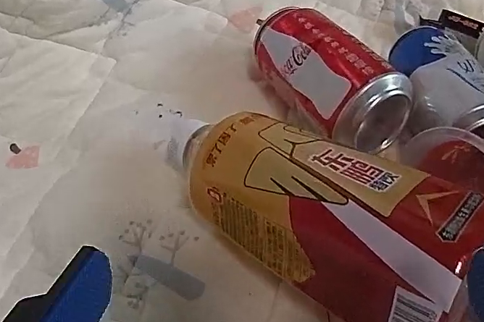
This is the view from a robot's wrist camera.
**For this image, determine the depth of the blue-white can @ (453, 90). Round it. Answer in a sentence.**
From the look of it, the blue-white can @ (453, 90) is 26 centimetres from the camera.

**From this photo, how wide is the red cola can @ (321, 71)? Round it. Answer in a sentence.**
For the red cola can @ (321, 71), the width is 6 centimetres.

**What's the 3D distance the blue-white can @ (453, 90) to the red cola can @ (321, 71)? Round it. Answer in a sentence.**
Taking depth into account, the blue-white can @ (453, 90) and the red cola can @ (321, 71) are 8 centimetres apart.

